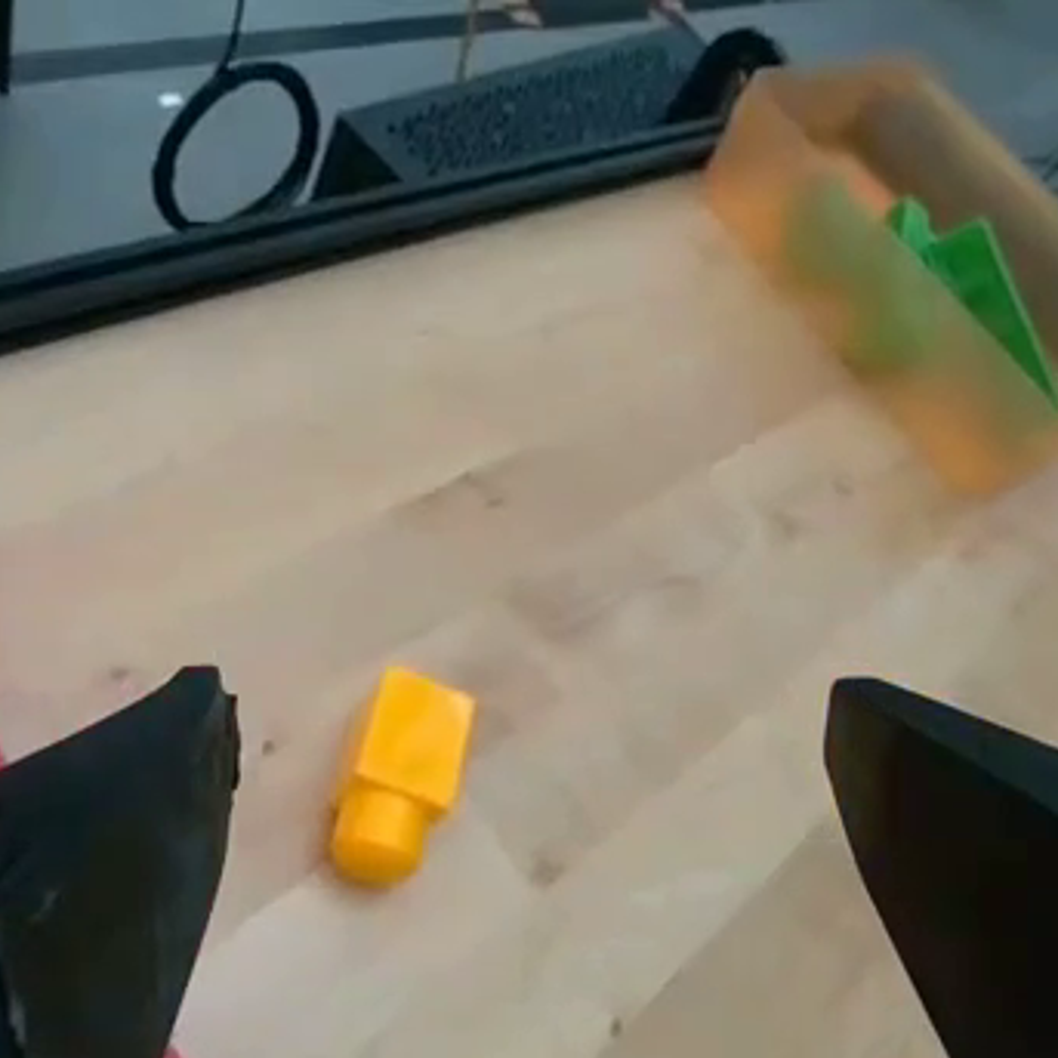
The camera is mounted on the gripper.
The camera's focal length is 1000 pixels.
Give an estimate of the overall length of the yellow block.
~65 millimetres

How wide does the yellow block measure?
~35 millimetres

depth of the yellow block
~294 millimetres

